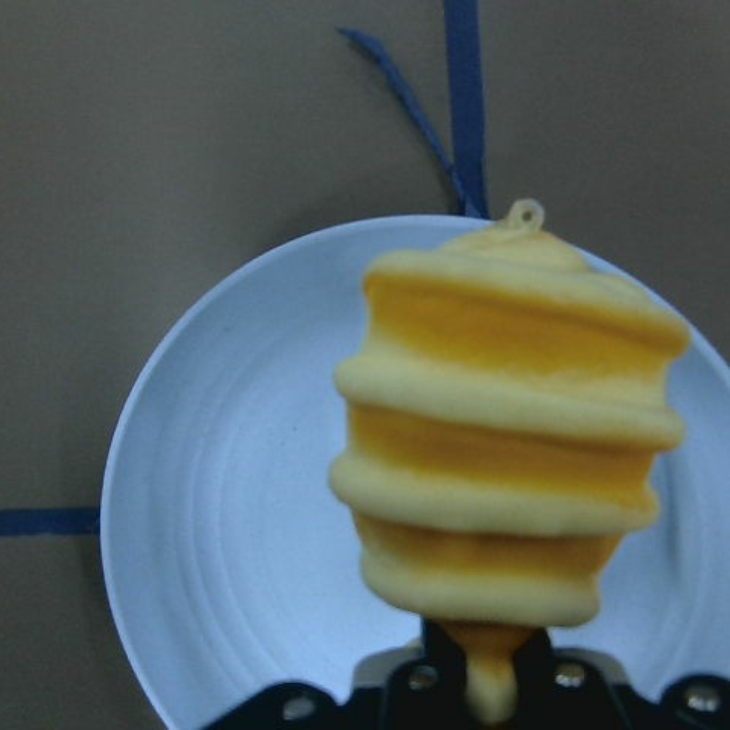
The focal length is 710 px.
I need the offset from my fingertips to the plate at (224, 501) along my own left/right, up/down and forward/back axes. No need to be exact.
8 cm to the left, 1 cm up and 7 cm forward.
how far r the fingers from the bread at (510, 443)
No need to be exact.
6 cm.
